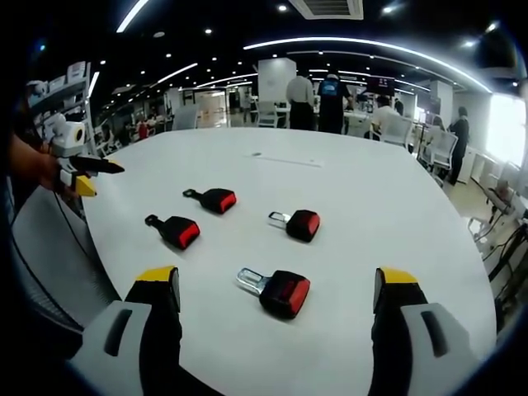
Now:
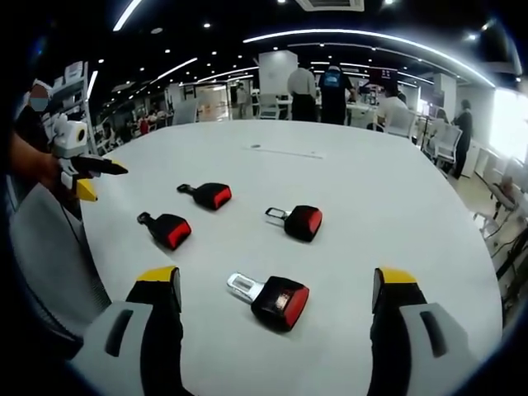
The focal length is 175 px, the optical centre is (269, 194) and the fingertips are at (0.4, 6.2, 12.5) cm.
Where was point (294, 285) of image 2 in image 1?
[297, 278]
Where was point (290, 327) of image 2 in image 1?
[295, 314]
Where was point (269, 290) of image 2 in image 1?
[275, 283]
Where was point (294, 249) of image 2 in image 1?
[295, 249]
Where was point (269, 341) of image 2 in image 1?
[275, 328]
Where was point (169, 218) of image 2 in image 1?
[178, 220]
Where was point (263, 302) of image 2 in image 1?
[270, 293]
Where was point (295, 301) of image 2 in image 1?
[298, 291]
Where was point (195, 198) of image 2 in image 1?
[202, 202]
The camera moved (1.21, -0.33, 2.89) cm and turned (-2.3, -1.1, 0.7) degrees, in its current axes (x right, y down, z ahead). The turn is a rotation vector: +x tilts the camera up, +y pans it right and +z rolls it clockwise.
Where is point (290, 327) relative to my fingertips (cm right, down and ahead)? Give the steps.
In image 1: (295, 314)
Lens distortion: too large to triangulate
Depth: about 13.4 cm
Right of the camera: about 2.1 cm
Down from the camera: about 13.0 cm
From the fingertips = (right, down, depth) - fingertips = (2.1, 13.0, 13.4) - (0.4, 6.2, 12.5) = (1.7, 6.8, 0.9) cm
Would the fingertips close on that exact spot? no
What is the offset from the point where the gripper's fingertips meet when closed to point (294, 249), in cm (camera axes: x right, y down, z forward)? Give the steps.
In image 1: (295, 249)
Lens distortion: small
Without the rotation = (295, 249) rotated by (2.3, 1.1, -0.7) degrees = (299, 241)
Disparity in y = 241 - 249 = -8 px, too small to triangulate
Depth: about 23.8 cm
Right of the camera: about 3.5 cm
Down from the camera: about 7.8 cm
From the fingertips = (right, down, depth) - fingertips = (3.5, 7.8, 23.8) - (0.4, 6.2, 12.5) = (3.1, 1.6, 11.3) cm
Would the fingertips close on that exact spot? no
